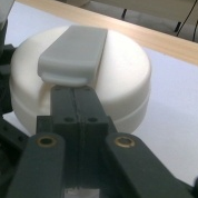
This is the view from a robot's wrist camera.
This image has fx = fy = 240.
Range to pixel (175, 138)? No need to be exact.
The camera is 10 inches from pixel (175, 138).

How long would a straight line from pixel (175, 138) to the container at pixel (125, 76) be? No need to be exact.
The distance is about 6 inches.

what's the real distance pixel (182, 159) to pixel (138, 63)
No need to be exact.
Close to 6 inches.

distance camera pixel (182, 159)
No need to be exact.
9 inches or so.

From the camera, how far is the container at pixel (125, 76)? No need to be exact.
Around 4 inches.

